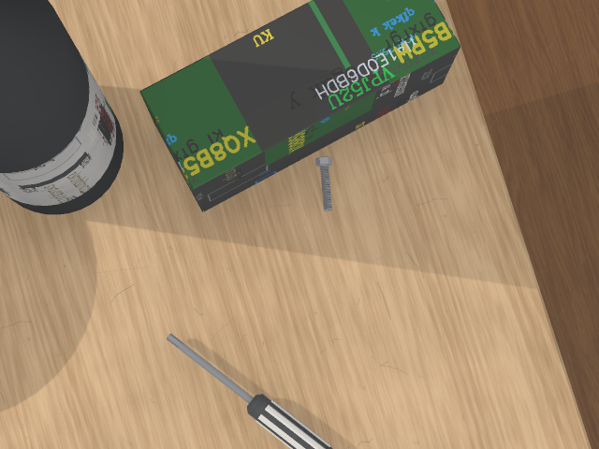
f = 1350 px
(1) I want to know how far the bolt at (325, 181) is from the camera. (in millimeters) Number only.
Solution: 866
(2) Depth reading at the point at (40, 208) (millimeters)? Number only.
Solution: 840
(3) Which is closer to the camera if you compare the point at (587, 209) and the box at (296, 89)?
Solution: box at (296, 89)
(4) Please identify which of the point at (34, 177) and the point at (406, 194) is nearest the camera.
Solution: point at (34, 177)
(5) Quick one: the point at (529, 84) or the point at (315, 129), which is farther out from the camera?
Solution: point at (529, 84)
